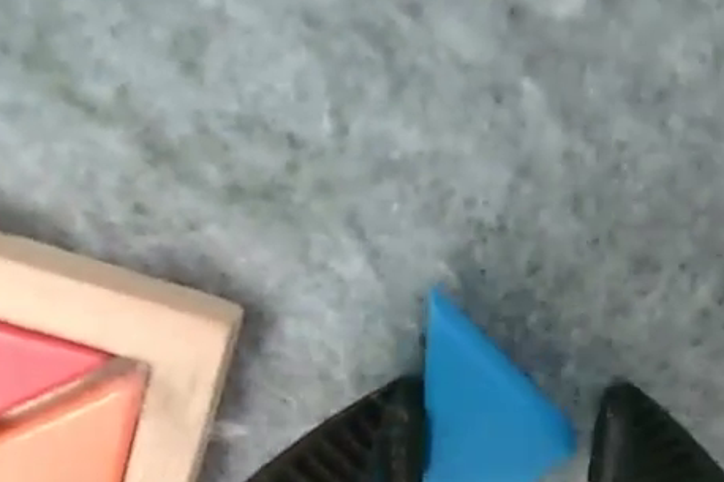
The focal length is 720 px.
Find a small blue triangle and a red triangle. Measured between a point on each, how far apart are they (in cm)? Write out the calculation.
Small blue triangle: at (500, 435), depth: about 11.2 cm
Red triangle: at (8, 365), depth: about 10.5 cm
Difference across the image: about 7.3 cm
Depth difference = 11.2 - 10.5 = 0.7 cm
Straight-line distance = sqrt(difference across the image^2 + depth difference^2) = sqrt(7.3^2 + 0.7^2) = 7.3 cm
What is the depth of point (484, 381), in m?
0.11
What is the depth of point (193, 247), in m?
0.11
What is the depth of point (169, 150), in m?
0.10
